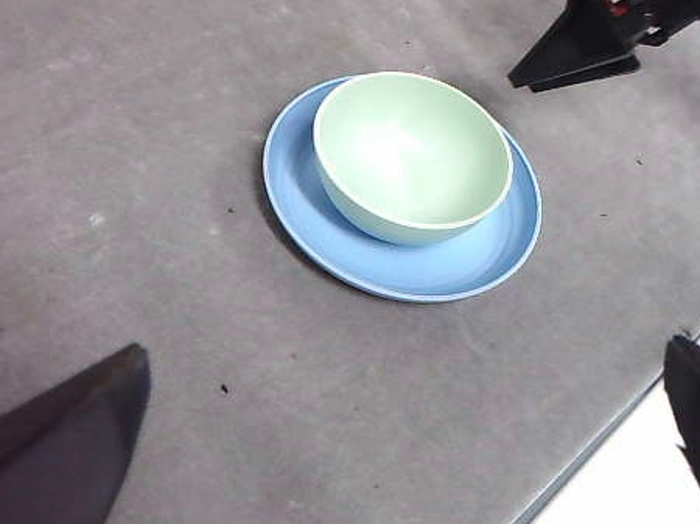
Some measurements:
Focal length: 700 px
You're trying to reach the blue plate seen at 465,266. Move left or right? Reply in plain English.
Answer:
For alignment with the blue plate seen at 465,266, the direction of travel is right.
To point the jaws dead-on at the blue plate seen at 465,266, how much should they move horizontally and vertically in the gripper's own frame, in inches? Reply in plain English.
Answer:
To center the blue plate seen at 465,266 on the tool axis, the gripper moves 1.4 in to the right and 5.6 in down.
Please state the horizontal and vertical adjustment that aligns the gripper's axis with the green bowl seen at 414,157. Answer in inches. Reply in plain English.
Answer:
Aligning the claw with the green bowl seen at 414,157 in the gripper's frame takes 0.1 in to the right and 3.5 in down.
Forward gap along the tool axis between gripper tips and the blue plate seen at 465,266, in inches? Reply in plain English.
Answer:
The remaining forward travel before the fingers are even with the blue plate seen at 465,266 is 12.5 in.
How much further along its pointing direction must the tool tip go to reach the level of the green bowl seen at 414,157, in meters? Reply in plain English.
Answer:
Projected onto the approach axis, the distance from the fingertips to the green bowl seen at 414,157 comes to 0.391 m.
